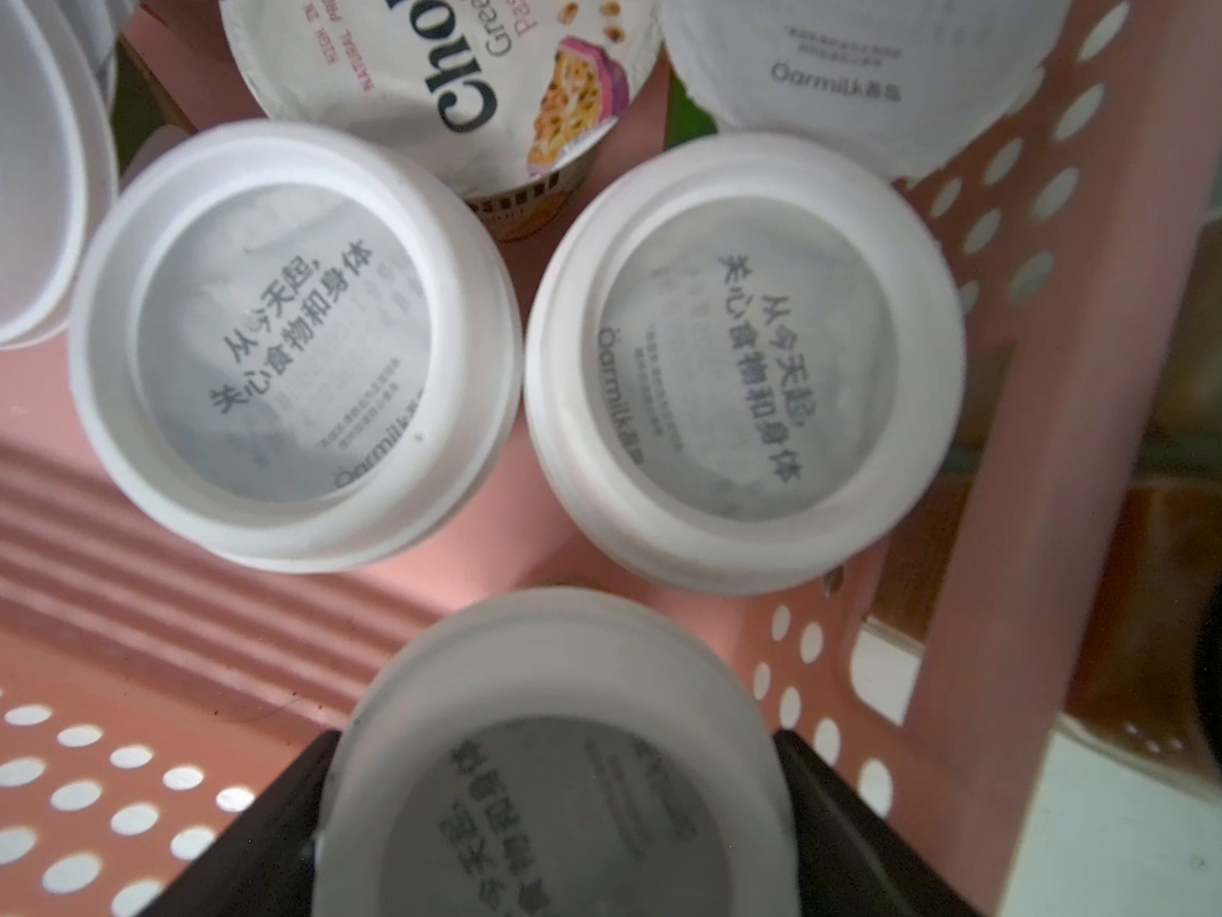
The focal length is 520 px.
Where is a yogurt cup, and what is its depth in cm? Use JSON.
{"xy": [297, 336], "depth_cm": 8.4}
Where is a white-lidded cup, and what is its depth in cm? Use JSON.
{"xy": [745, 342], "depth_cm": 8.2}
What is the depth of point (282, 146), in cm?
7.9
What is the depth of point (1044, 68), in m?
0.102
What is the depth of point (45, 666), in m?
0.145
